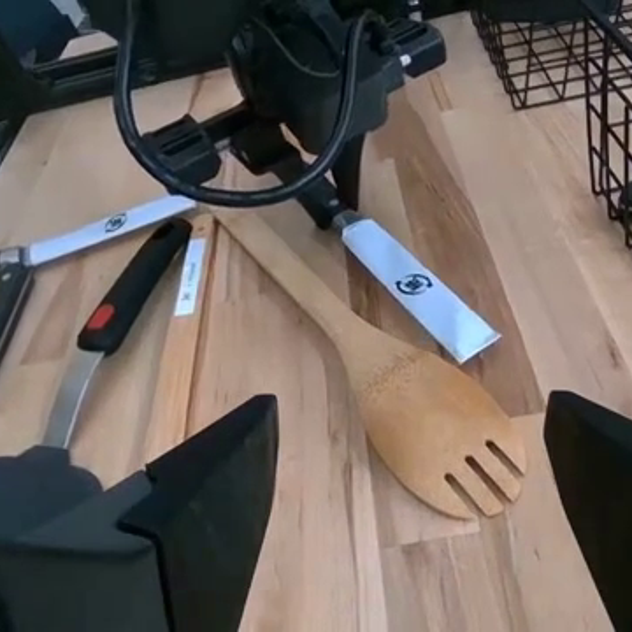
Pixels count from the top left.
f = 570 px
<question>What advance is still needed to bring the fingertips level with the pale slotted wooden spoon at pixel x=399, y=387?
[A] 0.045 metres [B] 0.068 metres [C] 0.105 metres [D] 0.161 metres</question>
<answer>[D]</answer>
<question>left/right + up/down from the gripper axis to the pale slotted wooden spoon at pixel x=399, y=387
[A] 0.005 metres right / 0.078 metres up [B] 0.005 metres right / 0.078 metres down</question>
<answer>[B]</answer>
